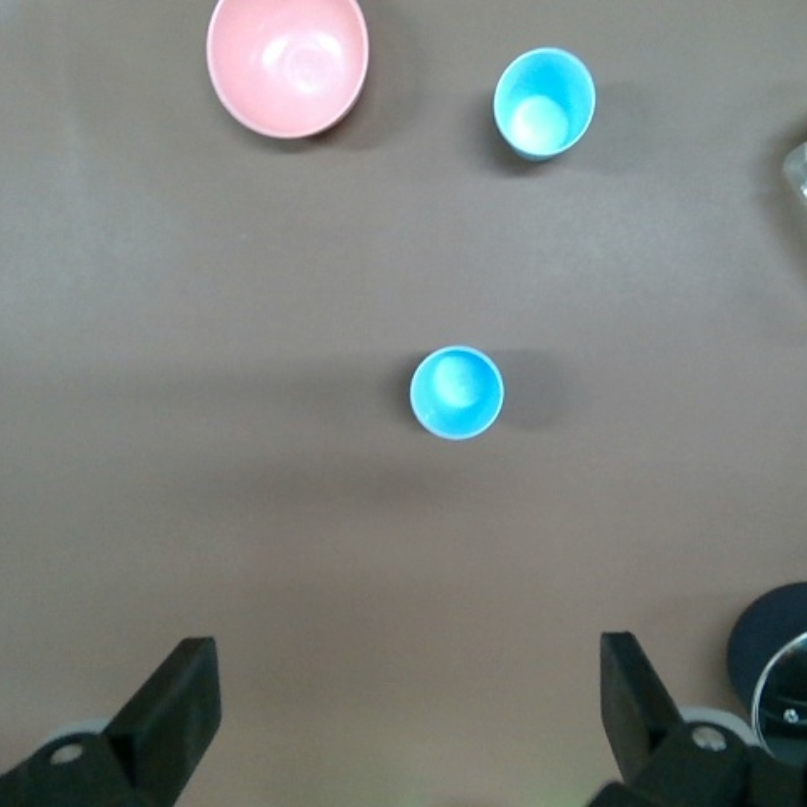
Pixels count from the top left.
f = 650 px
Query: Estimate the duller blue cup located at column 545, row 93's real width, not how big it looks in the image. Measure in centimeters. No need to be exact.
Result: 9
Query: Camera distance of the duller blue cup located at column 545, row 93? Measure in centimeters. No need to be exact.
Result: 56
